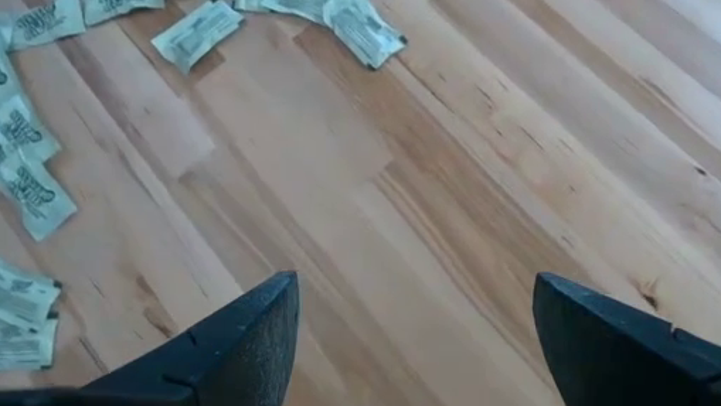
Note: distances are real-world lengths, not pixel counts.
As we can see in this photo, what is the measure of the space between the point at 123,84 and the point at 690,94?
39.1 centimetres

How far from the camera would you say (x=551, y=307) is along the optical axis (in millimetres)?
96

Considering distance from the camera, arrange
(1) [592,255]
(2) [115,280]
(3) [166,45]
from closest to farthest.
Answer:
(1) [592,255]
(2) [115,280]
(3) [166,45]

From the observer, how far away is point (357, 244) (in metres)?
0.29

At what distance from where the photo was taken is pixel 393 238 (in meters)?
0.29

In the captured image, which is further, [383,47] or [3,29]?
[3,29]

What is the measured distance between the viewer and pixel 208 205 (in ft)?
1.01

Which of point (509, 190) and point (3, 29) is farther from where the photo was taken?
point (3, 29)

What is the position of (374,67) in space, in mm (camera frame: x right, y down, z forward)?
(10, -94, 320)

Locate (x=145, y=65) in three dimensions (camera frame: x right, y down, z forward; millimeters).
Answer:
(-156, -100, 342)

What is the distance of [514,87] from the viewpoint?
30.8cm

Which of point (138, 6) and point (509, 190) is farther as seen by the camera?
point (138, 6)

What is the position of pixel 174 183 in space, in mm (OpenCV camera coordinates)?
(-124, -13, 315)

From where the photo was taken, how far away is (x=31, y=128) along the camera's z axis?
33.1 centimetres

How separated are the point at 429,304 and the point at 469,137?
11.1 cm

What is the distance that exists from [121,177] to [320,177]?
0.14 meters

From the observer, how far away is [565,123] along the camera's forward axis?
0.976 ft

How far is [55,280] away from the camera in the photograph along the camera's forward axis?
0.30 meters

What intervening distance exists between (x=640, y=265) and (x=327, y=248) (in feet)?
0.63

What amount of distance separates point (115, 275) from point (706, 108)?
0.40 meters

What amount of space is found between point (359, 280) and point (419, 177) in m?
0.08

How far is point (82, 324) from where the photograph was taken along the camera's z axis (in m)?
0.30

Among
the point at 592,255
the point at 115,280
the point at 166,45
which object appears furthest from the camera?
the point at 166,45
